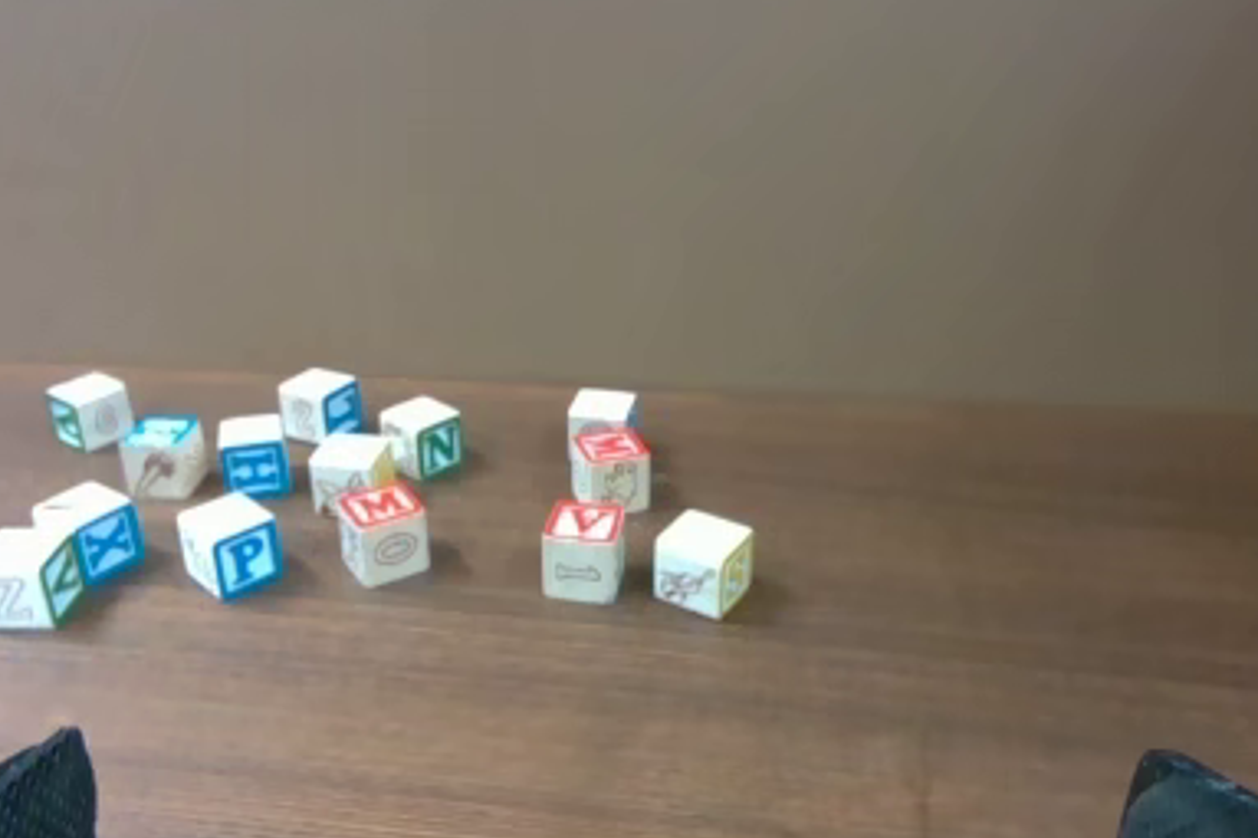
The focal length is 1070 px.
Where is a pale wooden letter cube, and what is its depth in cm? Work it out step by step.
Position in the image: (586, 527)
Edge pixels: (583, 504), (583, 599)
Size in the image = 599 - 504 = 95 px
Physical size ~ 3.9 cm
Distance from the camera = focal length * physical size / size in the image = 1070 * 3.9 / 95 = 43.9 cm
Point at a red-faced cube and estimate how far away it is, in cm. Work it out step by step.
Position in the image: (379, 514)
Edge pixels: (378, 489), (390, 581)
Size in the image = sqrt((390 - 378)**2 + (581 - 489)**2) = 93 px
Physical size ~ 3.9 cm
Distance from the camera = focal length * physical size / size in the image = 1070 * 3.9 / 93 = 44.9 cm
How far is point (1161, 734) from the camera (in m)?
0.369
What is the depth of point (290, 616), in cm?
43.4
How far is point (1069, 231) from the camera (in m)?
0.569
